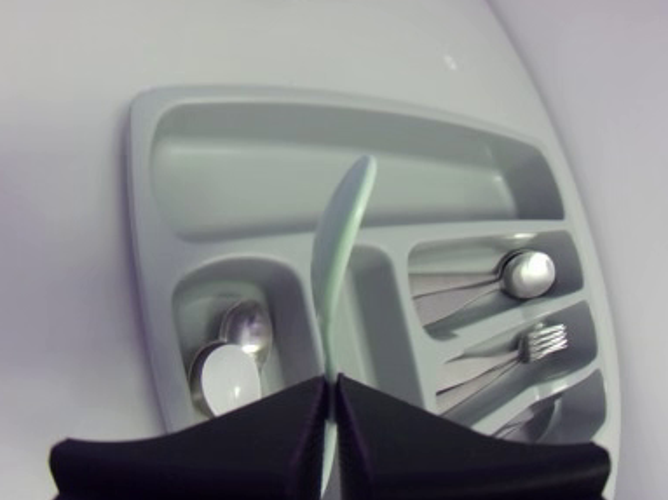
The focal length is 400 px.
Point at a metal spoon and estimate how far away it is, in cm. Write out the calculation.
Position in the image: (245, 324)
Endpoints: (239, 346), (264, 310)
Span in pixels = √((264 - 239)² + (346 - 310)²) = 44 px
True span ≈ 2.0 cm
Depth = focal length × true span / span in pixels = 400 × 2.0 / 44 = 18.2 cm
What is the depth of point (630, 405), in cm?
49.2
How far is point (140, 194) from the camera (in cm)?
14.8
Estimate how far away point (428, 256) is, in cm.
27.3
